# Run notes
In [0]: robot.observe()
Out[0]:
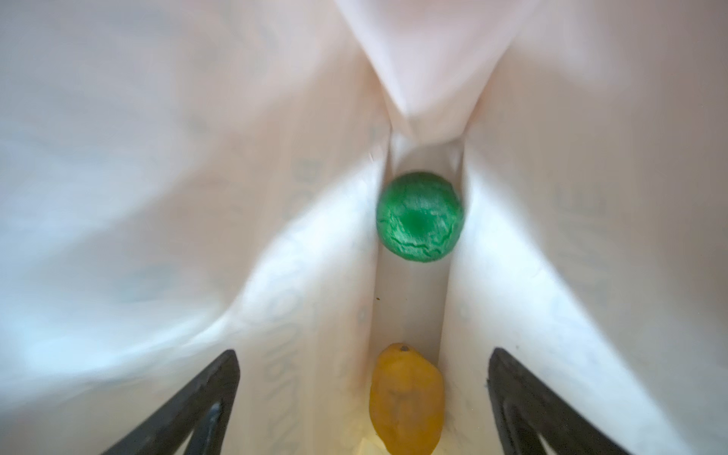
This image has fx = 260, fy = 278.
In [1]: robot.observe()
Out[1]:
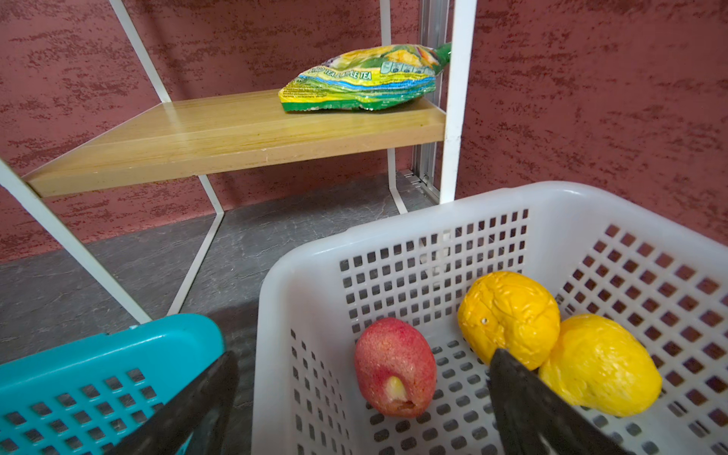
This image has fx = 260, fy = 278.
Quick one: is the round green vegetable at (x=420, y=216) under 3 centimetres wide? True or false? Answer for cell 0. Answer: False
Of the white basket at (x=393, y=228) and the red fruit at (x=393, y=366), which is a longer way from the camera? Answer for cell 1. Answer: The white basket
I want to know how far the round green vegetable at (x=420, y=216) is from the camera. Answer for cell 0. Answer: 18.1 centimetres
